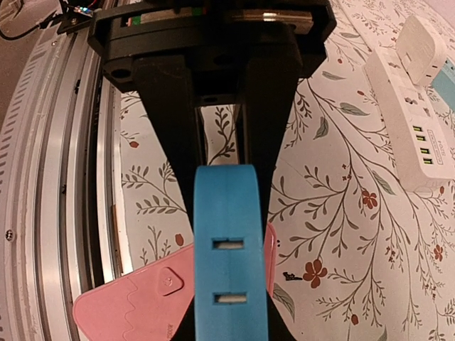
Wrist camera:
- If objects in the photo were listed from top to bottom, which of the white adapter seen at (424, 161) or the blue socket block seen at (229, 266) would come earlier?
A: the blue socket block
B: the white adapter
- B
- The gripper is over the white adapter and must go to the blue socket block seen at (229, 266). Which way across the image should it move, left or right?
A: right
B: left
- B
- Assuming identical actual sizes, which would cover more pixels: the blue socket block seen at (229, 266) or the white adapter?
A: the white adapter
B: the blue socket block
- B
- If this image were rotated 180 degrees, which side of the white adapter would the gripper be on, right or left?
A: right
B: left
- A
